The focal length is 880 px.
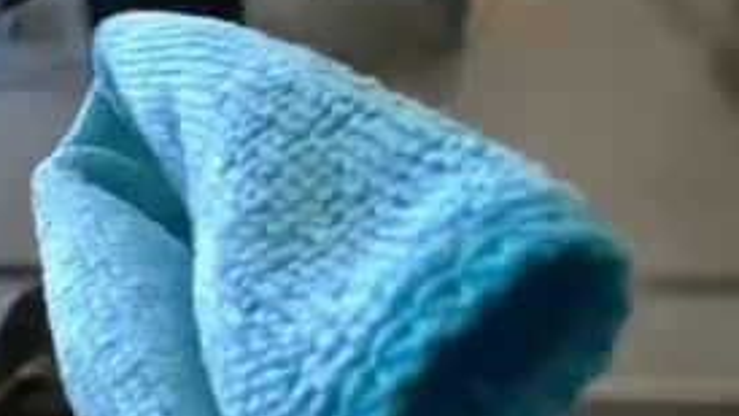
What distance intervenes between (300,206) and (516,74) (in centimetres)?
305.0

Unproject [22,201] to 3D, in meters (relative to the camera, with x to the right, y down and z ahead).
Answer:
(-0.923, -0.028, 2.238)

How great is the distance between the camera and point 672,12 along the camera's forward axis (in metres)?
3.564

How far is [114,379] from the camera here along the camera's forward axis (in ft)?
0.270

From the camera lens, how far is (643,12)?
3567 millimetres

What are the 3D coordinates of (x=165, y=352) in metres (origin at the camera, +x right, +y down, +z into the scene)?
(-0.020, 0.014, 0.084)

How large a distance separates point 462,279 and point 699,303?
2126mm

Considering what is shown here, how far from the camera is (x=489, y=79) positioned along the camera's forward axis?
9.984ft

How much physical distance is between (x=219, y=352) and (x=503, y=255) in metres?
0.027

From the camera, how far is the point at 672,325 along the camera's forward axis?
199.9 centimetres

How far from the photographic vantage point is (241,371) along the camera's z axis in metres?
0.077

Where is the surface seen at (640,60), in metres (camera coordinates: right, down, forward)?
(0.858, -0.465, 3.184)

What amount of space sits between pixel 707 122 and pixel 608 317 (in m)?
2.901

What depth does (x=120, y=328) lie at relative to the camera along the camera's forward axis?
8.6 cm

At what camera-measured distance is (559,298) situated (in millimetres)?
73

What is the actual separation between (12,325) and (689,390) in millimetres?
270

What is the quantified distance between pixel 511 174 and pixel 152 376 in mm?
37

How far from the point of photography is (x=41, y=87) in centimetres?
285.9
